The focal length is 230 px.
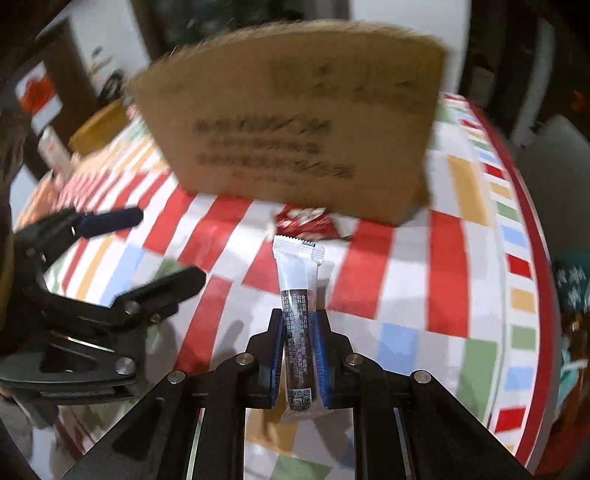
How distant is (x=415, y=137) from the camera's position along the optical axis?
10.5cm

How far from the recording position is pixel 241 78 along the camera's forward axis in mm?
101

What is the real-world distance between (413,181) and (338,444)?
18.4 centimetres

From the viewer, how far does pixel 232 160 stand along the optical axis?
169 mm

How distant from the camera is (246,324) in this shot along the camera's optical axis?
15.8 centimetres

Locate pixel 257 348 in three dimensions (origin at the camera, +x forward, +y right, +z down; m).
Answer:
(0.086, -0.016, 0.038)

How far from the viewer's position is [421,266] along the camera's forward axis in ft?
0.539

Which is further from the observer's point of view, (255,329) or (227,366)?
(255,329)

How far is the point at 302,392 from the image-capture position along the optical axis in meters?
0.097

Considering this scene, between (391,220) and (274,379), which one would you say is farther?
(391,220)

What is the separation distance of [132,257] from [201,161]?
0.133 metres

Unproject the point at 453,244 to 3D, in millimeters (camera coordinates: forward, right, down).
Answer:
(170, 138, -8)

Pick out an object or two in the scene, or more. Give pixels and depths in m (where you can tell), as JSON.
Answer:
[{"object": "red snack packet", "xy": [306, 222], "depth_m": 0.186}, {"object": "open cardboard box", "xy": [295, 122], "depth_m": 0.123}, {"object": "yellow box", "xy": [96, 126]}]

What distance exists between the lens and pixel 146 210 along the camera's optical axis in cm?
23.6

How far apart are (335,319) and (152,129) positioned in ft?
0.729

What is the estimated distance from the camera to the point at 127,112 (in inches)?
17.66

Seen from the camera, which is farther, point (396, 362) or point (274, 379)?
point (396, 362)

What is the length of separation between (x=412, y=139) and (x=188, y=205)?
0.734 ft
